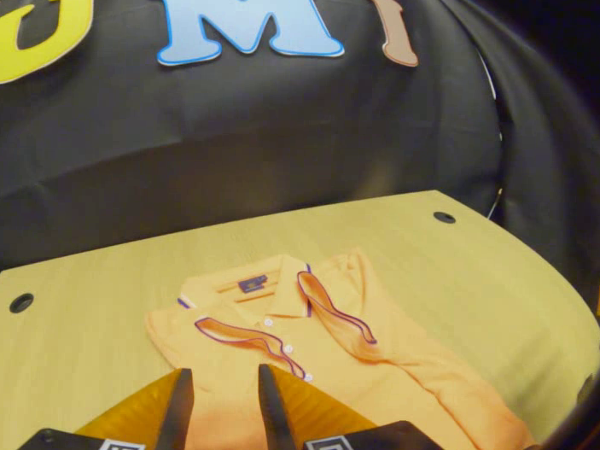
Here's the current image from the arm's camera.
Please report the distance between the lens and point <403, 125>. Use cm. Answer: Maybe 66.8cm.
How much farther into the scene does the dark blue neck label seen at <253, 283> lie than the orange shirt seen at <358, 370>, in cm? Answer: It's 13.9cm deeper.
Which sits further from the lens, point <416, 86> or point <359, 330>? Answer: Point <416, 86> is more distant.
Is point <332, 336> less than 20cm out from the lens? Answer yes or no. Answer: no
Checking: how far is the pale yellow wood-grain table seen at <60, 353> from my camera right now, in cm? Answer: The depth is 21.3cm.
